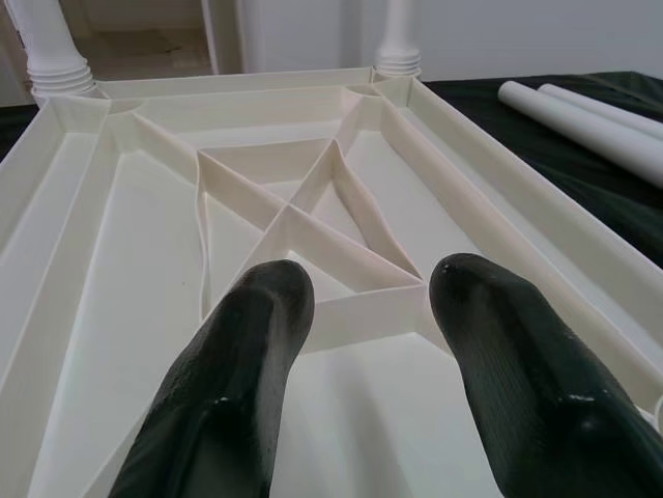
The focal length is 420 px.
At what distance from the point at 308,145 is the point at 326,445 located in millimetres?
192

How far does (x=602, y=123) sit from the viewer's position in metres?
0.389

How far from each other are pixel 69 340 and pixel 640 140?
43.9 cm

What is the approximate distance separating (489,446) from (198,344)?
53 millimetres

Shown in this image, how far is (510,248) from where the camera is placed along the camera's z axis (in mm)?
224

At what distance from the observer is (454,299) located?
0.294ft

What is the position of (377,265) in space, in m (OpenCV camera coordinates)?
(0.018, 0.007, 0.196)

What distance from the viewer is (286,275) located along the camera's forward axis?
0.296 ft

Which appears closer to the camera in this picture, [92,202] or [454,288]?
[454,288]

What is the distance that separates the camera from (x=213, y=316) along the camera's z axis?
0.070 meters

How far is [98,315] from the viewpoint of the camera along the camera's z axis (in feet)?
0.609

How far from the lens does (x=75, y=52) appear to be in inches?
13.05

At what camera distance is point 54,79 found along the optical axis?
1.053 feet

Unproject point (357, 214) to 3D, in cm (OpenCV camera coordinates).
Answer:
(1.2, -2.2, 25.8)

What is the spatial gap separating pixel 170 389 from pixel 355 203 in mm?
210

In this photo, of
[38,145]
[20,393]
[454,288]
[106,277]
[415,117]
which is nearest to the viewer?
[454,288]

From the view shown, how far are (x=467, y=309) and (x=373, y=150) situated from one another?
0.280 m

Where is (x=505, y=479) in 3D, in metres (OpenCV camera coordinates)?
(0.027, 0.038, 0.068)

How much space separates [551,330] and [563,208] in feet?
0.686

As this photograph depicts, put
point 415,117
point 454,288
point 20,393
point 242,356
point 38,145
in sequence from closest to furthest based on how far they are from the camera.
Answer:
point 242,356 < point 454,288 < point 20,393 < point 38,145 < point 415,117

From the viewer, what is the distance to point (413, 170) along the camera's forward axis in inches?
12.31

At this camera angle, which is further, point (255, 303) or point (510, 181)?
point (510, 181)

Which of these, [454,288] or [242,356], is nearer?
[242,356]
